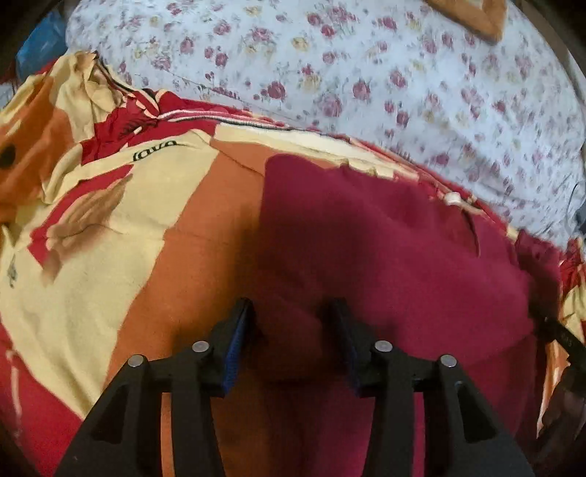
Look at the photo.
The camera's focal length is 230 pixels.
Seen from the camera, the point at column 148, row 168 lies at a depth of 6 inches.
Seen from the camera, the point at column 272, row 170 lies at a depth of 6 inches.
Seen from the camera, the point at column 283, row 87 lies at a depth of 9 inches.
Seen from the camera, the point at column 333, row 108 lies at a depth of 10 inches.
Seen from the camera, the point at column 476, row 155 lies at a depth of 10 inches.
